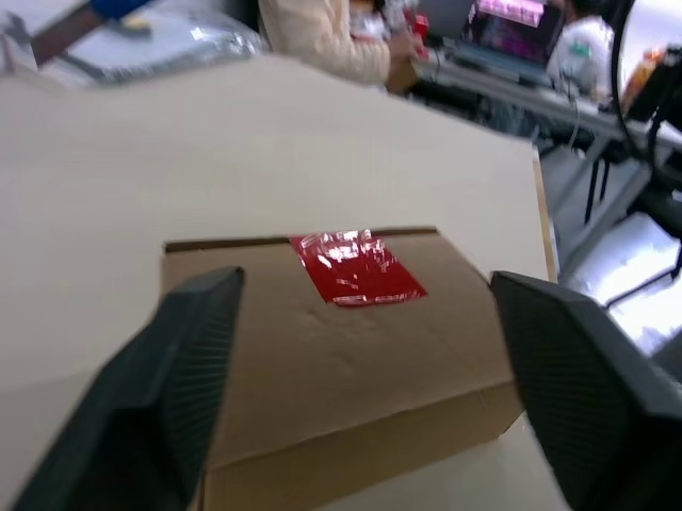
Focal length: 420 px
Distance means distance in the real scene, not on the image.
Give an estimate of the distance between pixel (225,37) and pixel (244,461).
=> 0.68 m.
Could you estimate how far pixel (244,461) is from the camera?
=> 0.09 m.
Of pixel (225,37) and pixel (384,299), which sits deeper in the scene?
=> Pixel (225,37).
